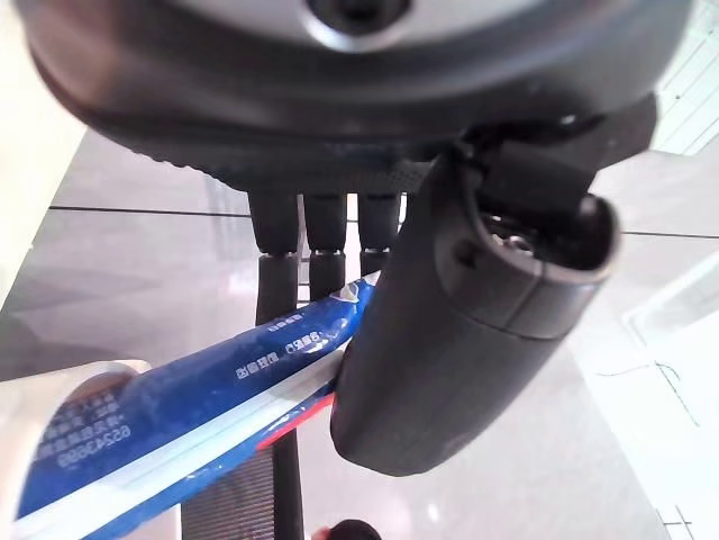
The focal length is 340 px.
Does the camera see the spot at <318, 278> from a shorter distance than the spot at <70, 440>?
No.
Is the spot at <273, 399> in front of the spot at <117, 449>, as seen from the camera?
No.
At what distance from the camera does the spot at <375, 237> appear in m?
Roughly 0.140 m.
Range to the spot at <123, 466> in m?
Roughly 0.068 m.
